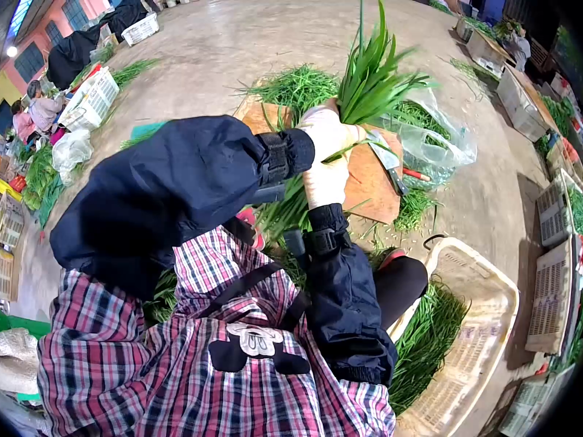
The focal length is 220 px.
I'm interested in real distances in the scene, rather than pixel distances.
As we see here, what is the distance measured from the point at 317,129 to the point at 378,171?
0.484 m

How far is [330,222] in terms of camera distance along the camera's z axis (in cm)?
30.6

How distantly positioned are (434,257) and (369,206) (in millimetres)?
242

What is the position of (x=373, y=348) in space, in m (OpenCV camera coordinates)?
(0.115, 0.177, 0.253)

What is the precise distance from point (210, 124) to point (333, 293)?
0.254 metres

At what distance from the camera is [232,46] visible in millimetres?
1524

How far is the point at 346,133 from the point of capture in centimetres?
25.5

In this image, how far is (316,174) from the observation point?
31.2 cm

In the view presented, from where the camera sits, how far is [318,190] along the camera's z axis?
31.2 centimetres

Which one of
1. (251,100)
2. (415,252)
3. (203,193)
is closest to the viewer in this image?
(203,193)

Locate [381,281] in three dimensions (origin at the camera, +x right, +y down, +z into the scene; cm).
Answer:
(18.6, 13.1, 42.0)

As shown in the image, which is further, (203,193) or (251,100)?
(251,100)

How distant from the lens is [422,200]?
88.2 cm

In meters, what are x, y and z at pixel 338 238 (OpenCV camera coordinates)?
(0.065, 0.028, 0.307)

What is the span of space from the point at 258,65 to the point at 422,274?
169.1 centimetres

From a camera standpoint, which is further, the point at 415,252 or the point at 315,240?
the point at 415,252

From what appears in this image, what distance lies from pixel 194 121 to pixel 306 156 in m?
0.124

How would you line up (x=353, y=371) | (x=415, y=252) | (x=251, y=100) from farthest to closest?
(x=251, y=100)
(x=415, y=252)
(x=353, y=371)

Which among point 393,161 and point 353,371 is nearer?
point 353,371

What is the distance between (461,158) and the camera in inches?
23.05

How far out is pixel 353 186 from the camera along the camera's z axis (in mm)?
656

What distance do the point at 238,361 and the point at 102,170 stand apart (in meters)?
0.239

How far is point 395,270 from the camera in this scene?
1.420 ft
